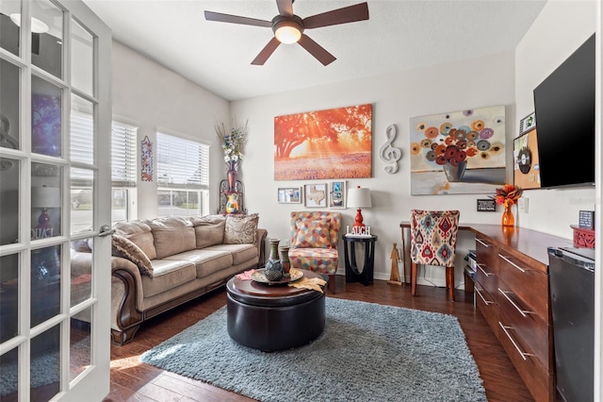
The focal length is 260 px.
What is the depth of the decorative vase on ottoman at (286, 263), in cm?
224.1
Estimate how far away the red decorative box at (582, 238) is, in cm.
140.9
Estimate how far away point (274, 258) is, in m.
2.145
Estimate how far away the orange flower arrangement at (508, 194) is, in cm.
274.8
